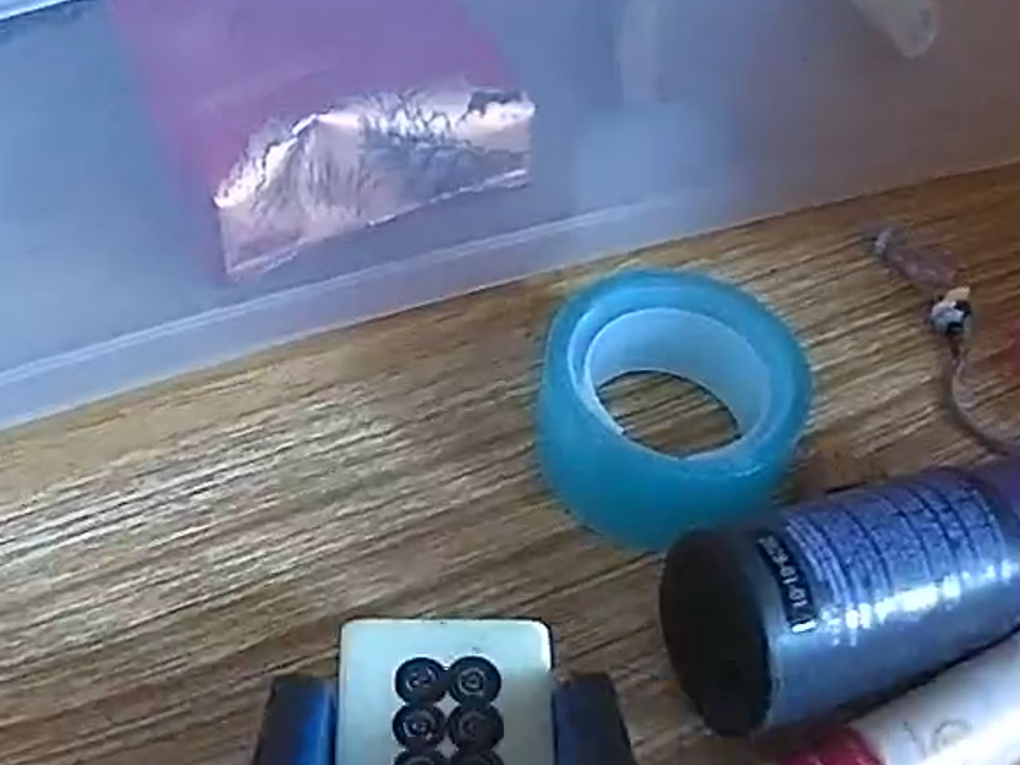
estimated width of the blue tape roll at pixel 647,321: 3.7 centimeters
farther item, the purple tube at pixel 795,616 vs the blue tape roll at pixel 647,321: the blue tape roll
